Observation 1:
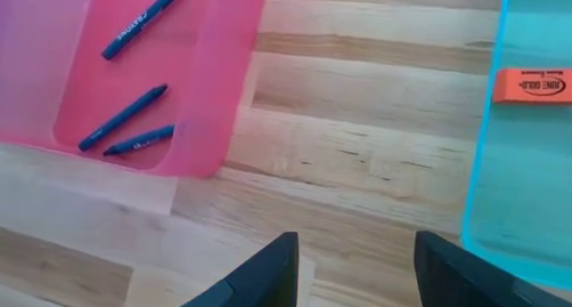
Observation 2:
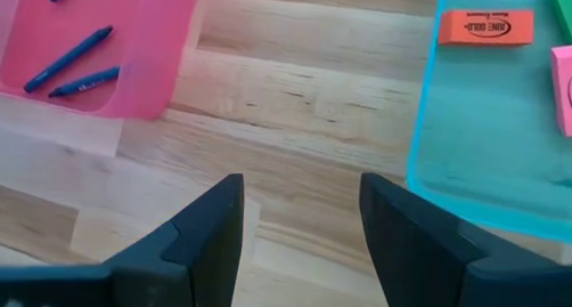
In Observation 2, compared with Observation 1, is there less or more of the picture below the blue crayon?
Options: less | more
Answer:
more
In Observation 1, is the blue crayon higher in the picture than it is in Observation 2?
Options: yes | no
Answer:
no
